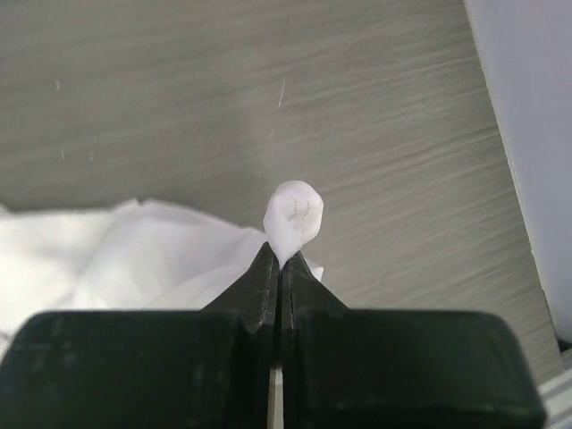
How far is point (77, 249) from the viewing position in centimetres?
28.5

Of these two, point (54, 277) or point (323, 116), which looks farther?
point (323, 116)

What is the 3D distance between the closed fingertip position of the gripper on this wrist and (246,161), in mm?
187

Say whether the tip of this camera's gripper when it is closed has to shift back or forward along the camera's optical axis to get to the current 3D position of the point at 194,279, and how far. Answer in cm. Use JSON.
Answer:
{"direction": "forward", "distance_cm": 15.5}

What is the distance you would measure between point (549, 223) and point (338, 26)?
12.59 inches

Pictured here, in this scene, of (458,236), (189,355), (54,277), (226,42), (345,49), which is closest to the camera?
(189,355)

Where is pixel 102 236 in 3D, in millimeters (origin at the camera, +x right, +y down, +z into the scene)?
(-155, 19, 291)

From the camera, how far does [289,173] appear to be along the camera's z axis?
33.1cm

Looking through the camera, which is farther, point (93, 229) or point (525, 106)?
point (525, 106)

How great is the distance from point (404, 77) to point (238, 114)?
7.13 inches

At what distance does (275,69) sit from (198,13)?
84mm

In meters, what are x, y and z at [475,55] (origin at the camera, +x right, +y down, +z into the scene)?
(0.212, -0.178, 0.389)

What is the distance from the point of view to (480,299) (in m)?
0.377

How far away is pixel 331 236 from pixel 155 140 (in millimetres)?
181

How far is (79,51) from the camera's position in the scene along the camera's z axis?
0.952 ft

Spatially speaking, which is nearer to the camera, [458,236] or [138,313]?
[138,313]

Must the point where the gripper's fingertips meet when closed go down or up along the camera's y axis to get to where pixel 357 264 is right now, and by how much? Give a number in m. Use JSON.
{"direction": "down", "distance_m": 0.032}

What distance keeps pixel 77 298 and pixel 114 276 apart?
0.105ft

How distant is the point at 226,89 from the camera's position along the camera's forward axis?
31.9 cm

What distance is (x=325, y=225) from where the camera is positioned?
0.337m

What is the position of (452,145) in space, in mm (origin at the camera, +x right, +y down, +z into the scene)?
(179, -74, 376)

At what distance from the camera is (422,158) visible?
0.366m

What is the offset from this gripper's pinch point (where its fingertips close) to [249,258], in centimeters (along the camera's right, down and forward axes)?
(-3.0, 2.1, 16.0)

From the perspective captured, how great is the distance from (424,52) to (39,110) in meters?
0.371

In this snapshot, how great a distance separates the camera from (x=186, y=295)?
0.296m

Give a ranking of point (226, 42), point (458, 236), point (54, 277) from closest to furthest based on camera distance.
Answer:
point (54, 277)
point (226, 42)
point (458, 236)

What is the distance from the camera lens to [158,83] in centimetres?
30.5
